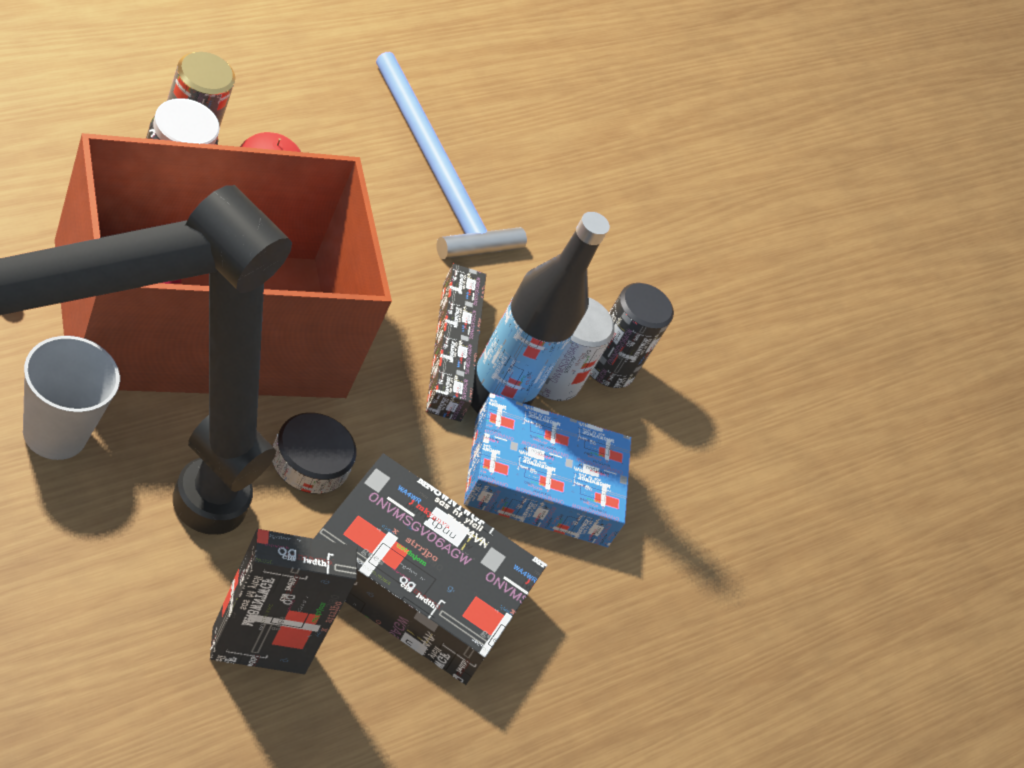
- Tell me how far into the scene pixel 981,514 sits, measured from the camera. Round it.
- 2.3 m.
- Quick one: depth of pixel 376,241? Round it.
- 2.0 m.
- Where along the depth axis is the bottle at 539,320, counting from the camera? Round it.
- 2.0 m.
